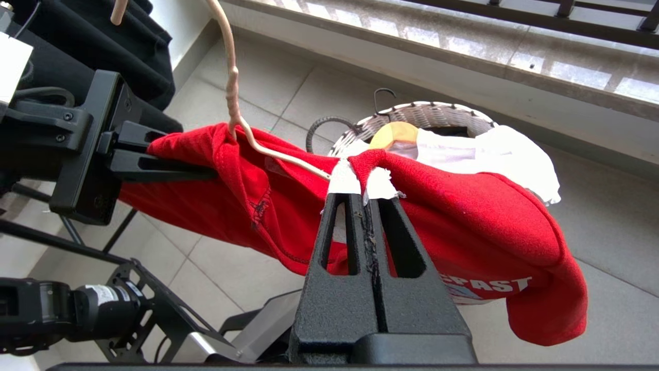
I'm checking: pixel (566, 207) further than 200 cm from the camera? No
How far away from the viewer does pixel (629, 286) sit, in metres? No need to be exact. 0.71
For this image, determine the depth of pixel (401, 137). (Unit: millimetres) 656
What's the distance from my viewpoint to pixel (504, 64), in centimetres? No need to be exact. 69
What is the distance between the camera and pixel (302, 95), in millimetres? 1237
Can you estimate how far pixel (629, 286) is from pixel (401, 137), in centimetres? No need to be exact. 60
